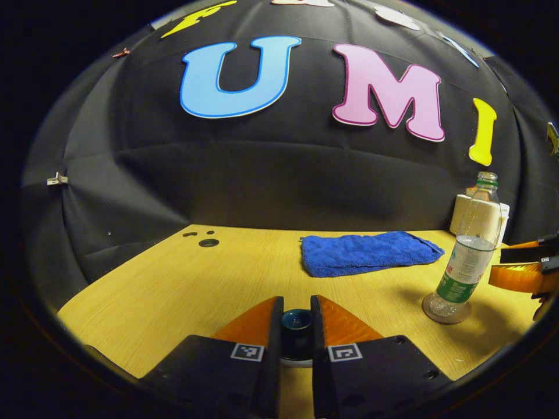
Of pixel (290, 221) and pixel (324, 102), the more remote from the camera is pixel (290, 221).
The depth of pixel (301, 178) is 492 mm.
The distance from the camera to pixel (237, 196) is 539 mm.
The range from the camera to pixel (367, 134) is 413 mm.
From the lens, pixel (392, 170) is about 447 mm away.
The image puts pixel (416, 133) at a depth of 378 mm.
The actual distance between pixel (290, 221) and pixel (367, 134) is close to 358 mm.
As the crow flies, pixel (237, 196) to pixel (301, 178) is 193 mm.
